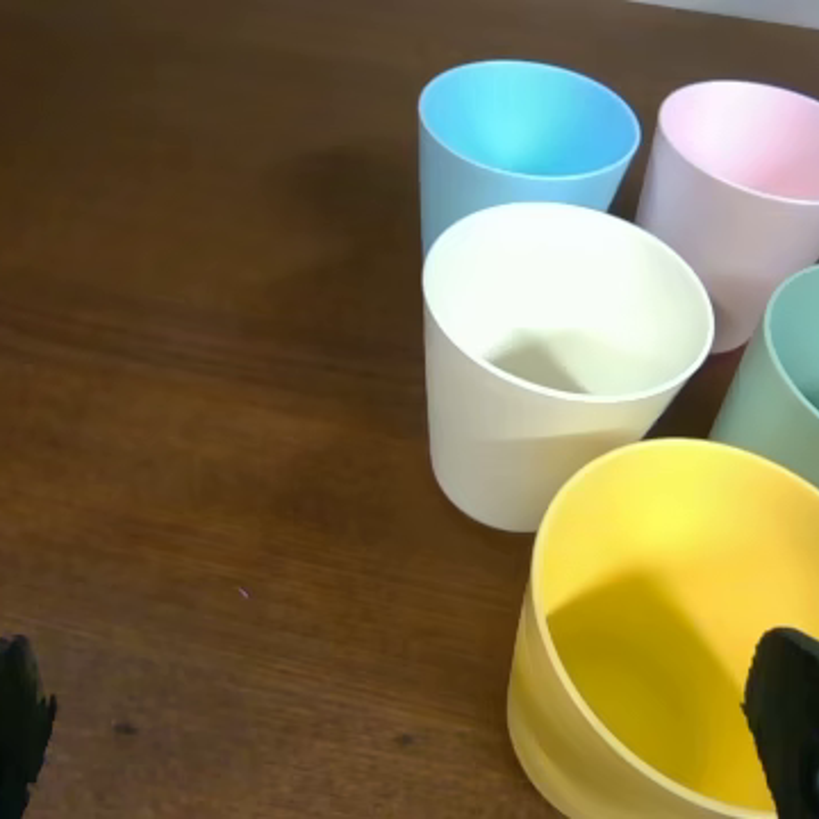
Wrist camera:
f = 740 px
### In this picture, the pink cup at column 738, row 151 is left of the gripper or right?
right

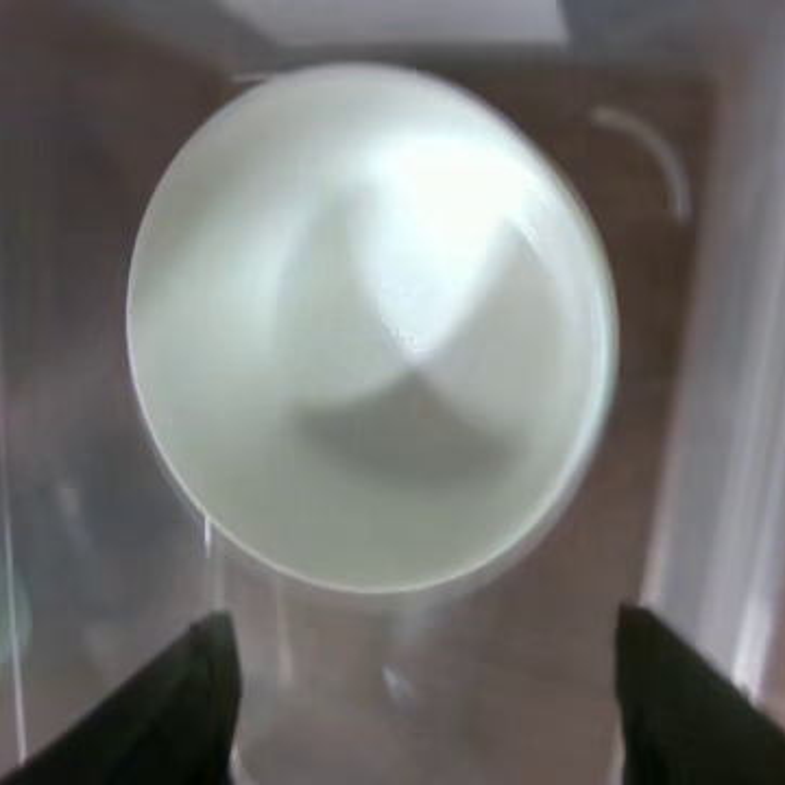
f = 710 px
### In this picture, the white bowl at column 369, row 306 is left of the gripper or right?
left

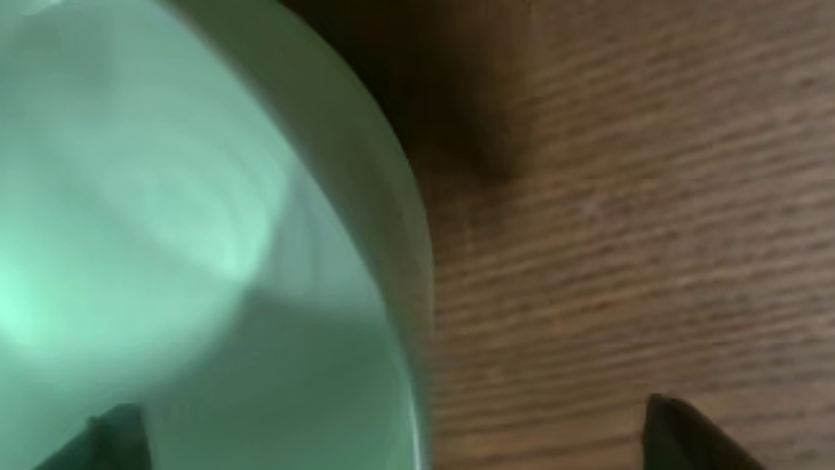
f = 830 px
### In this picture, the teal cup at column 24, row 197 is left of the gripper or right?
left

